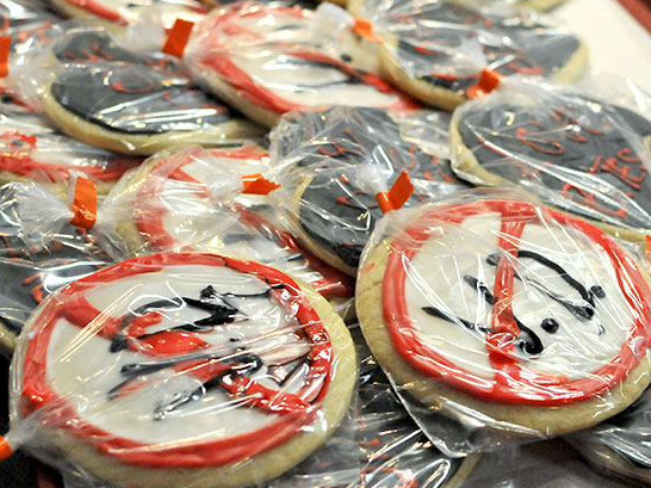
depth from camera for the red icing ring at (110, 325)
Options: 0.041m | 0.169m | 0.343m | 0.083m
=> 0.343m
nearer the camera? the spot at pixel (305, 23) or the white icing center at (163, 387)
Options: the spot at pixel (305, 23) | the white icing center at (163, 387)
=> the white icing center at (163, 387)
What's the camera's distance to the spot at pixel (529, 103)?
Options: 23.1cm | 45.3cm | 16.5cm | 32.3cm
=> 45.3cm
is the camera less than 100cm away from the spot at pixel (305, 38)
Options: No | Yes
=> Yes
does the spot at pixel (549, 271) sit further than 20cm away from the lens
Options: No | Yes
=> Yes
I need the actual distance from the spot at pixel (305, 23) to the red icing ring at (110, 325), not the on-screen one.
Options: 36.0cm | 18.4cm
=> 18.4cm
